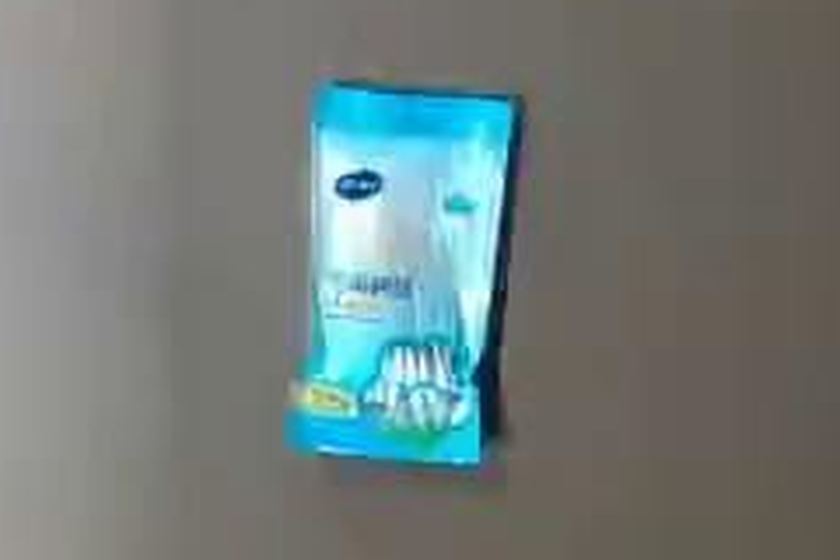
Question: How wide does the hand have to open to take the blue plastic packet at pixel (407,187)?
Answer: 8.8 centimetres

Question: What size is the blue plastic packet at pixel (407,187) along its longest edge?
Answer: 17.4 centimetres

